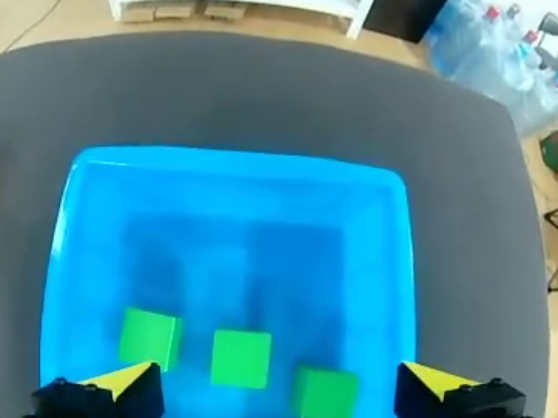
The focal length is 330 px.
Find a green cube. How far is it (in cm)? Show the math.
Position in the image: (241, 352)
Opposite edges: (214, 356), (269, 361)
Size in pixels = sqrt((269 - 214)^2 + (361 - 356)^2) = 55 px
Real size ≈ 2.9 cm
Distance from the camera = focal length * real size / size in pixels = 330 * 2.9 / 55 = 17.4 cm
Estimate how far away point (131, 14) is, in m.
1.060
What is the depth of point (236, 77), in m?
0.241
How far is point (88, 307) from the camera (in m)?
0.150
